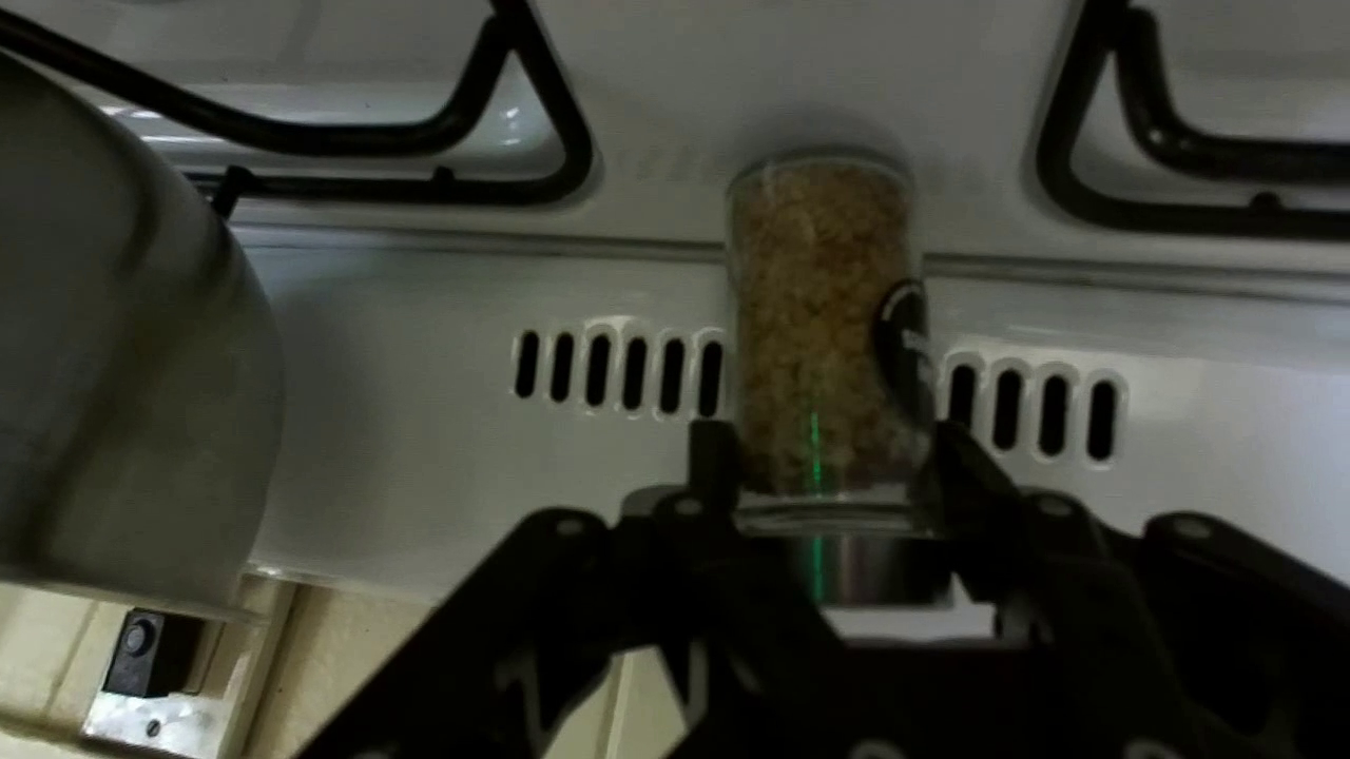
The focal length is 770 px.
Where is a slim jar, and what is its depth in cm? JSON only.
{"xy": [831, 314], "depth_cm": 15.7}
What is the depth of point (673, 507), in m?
0.125
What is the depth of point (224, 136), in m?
0.153
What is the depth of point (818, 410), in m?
0.153
